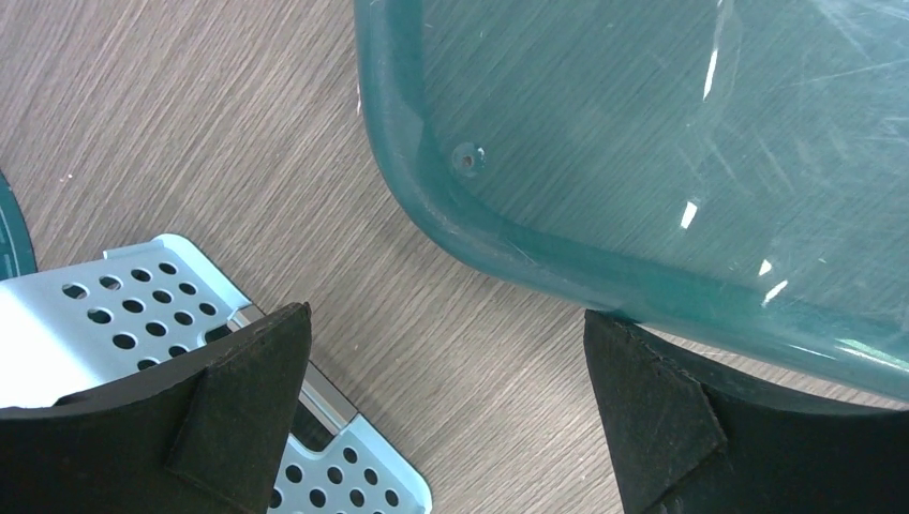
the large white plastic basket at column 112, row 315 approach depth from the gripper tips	2.3 centimetres.
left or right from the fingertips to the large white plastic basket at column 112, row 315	Left.
